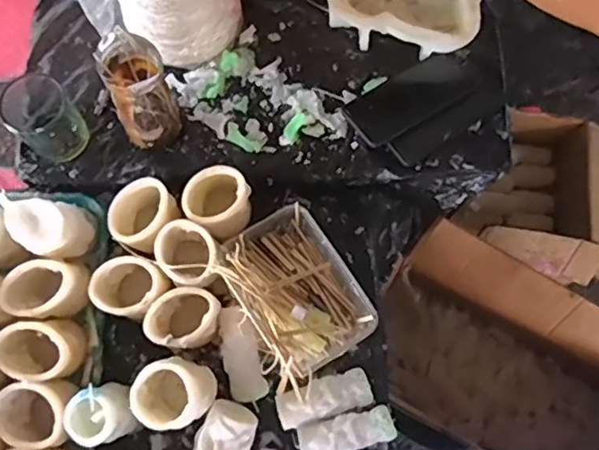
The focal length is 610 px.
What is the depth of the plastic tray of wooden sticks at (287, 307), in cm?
66.8
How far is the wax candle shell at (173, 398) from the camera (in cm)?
64.8
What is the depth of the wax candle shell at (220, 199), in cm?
70.8
